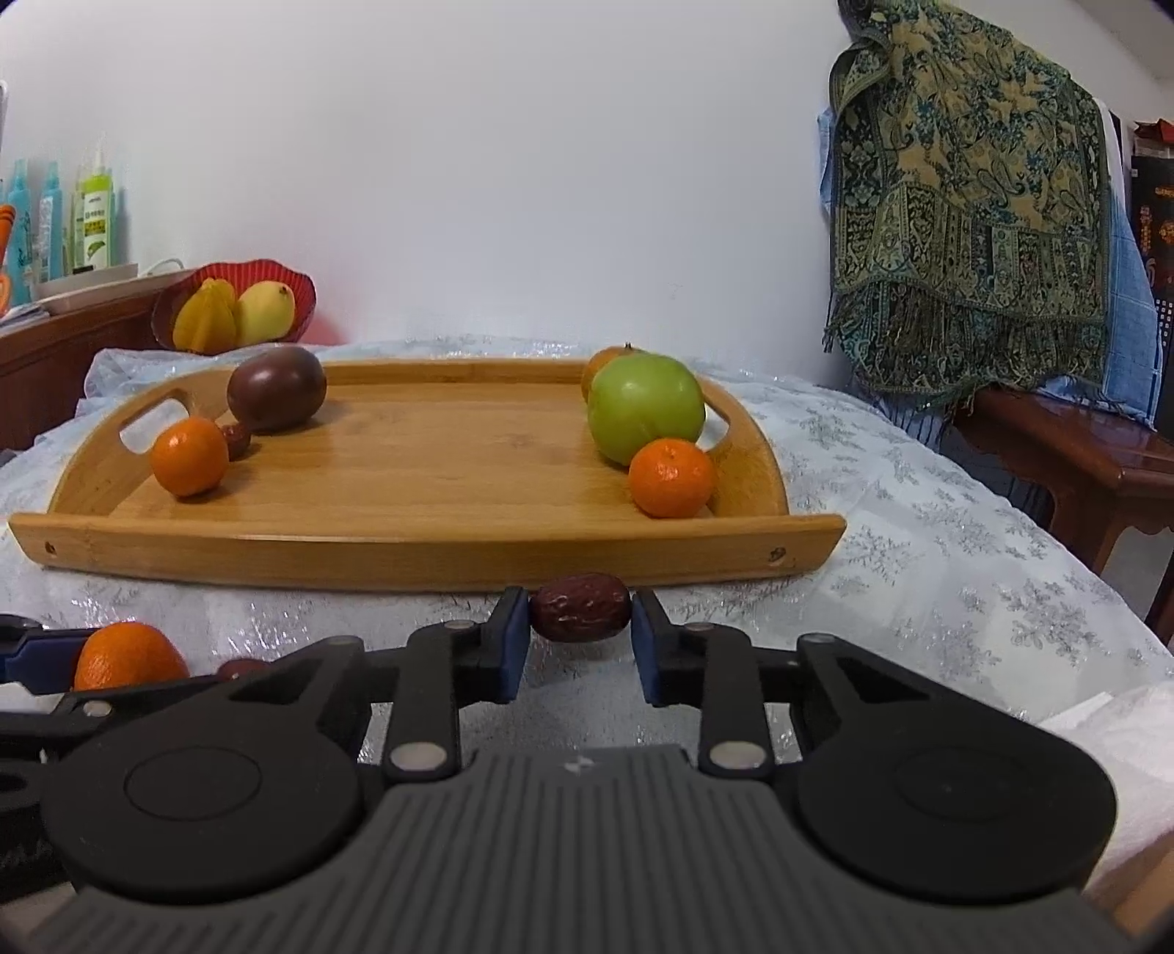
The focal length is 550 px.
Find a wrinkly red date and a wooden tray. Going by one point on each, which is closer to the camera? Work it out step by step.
Wrinkly red date: pixel (579, 608), depth ≈ 13.5 cm
Wooden tray: pixel (412, 545), depth ≈ 18.0 cm
Comparison: 13.5 < 18.0
Answer: wrinkly red date
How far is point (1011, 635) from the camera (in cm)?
18.0
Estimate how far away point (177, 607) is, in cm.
16.6
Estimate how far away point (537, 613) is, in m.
0.136
